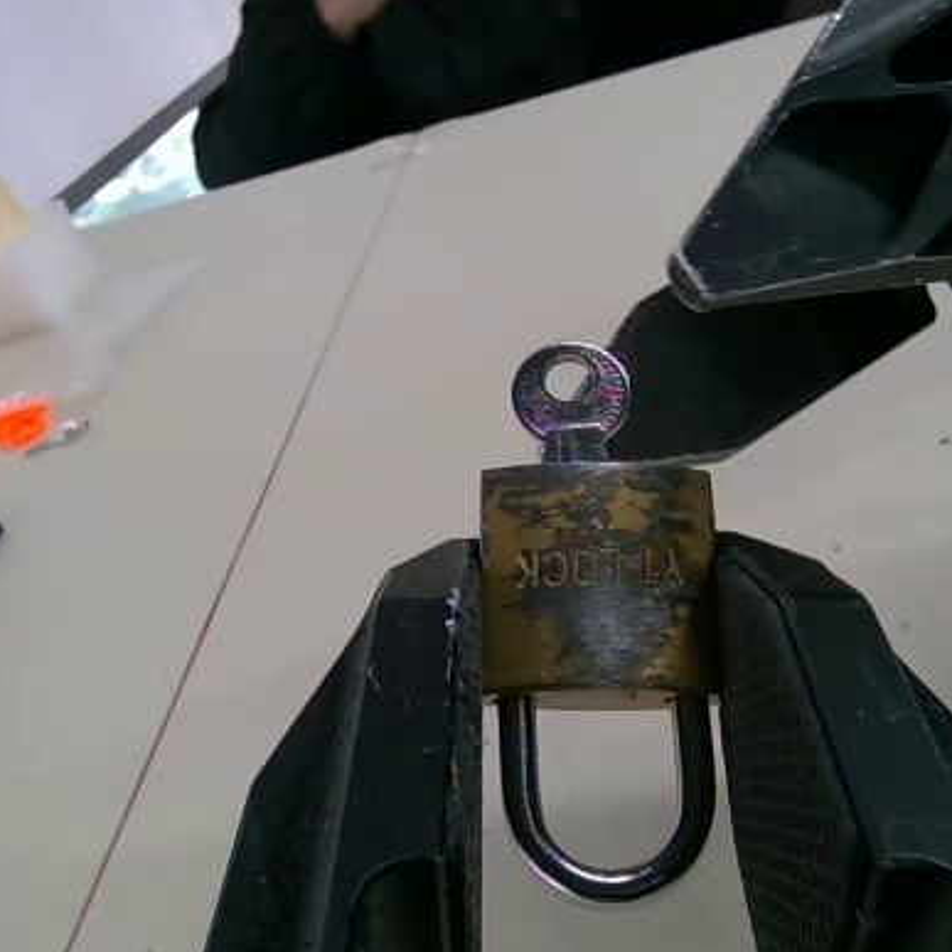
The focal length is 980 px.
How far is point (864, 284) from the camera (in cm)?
8.6
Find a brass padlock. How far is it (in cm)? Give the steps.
Location: (596, 549)
Edge pixels: (597, 348), (597, 899)
Size in the image = 899 − 348 = 551 px
True size ≈ 5.6 cm
Distance = focal length × true size ÷ size in the image = 980 × 5.6 ÷ 551 = 10.0 cm
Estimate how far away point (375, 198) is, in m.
0.60
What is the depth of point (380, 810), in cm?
6.1
